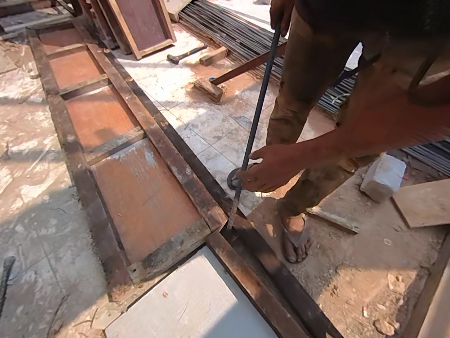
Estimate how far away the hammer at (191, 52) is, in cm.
164.1
